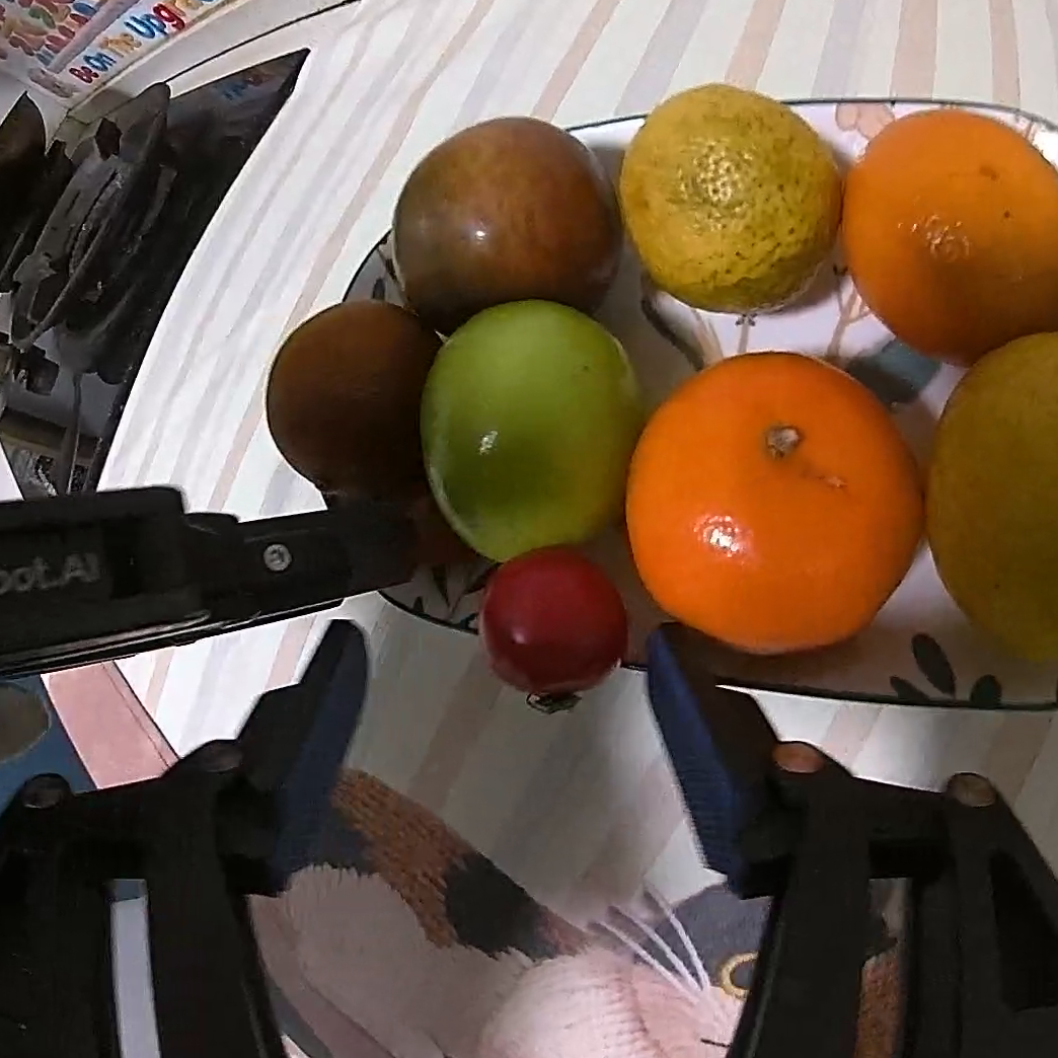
Is the width of the small round red cherry tomato at (550, 611) above 1.7 centimetres? Write 1 for yes and 0 for no. Answer: 1
Kindly provide the distance between the oval patterned plate at (922, 653) and the brown fruit at (506, 214). I need it in centimeters. Answer: I get 13.7 centimetres.
